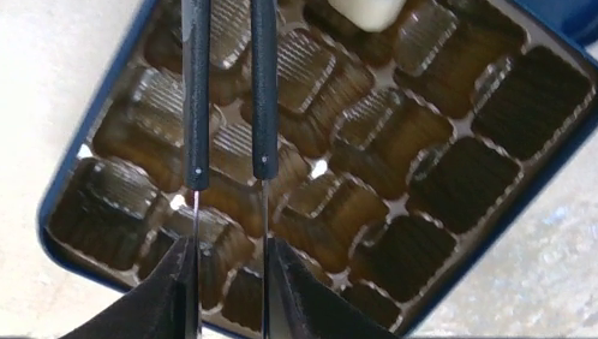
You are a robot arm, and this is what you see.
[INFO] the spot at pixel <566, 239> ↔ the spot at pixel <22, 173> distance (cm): 31.5
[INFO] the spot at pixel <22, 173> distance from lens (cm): 24.7
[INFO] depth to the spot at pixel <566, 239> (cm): 33.5
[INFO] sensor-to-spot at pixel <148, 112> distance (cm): 24.3
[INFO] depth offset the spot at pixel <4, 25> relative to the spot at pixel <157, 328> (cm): 13.9
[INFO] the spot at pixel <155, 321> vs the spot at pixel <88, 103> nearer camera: spot at pixel <155, 321>
